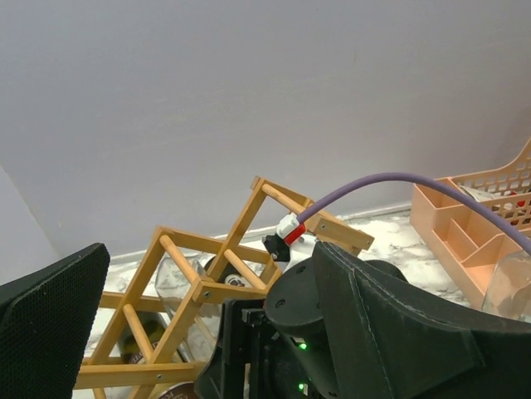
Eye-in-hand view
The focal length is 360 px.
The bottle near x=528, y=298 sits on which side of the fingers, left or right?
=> right
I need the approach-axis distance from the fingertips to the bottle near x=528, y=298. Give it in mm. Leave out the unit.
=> 69
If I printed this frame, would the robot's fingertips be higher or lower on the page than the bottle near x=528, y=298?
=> higher
